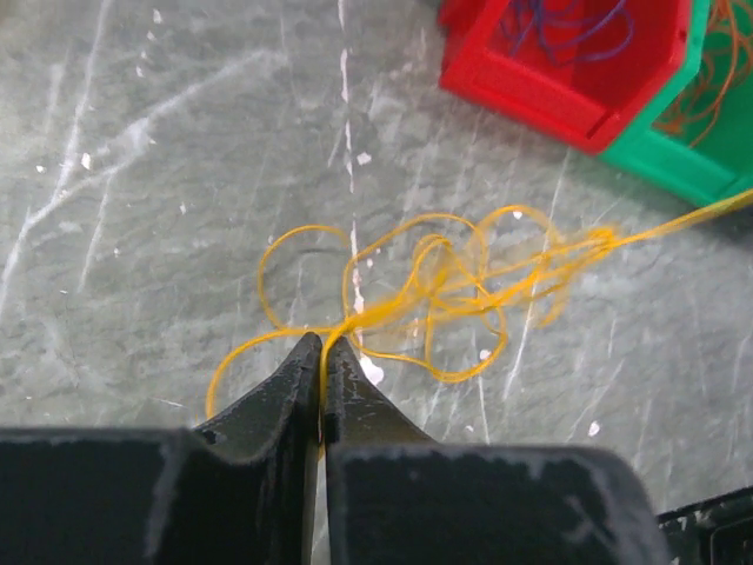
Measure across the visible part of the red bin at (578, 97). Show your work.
Real size ≈ 13.1 cm
Edge pixels: (441, 77), (671, 77)
Apparent size = 671 − 441 = 230 px
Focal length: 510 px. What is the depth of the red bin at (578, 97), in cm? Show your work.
Depth = focal length × real size ÷ apparent size = 510 × 13.1 ÷ 230 = 29.0 cm
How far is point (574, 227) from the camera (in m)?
0.350
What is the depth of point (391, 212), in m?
0.299
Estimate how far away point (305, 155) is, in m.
0.281
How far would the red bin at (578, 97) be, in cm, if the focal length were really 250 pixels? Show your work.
Depth = focal length × real size ÷ apparent size = 250 × 13.1 ÷ 230 = 14.2 cm
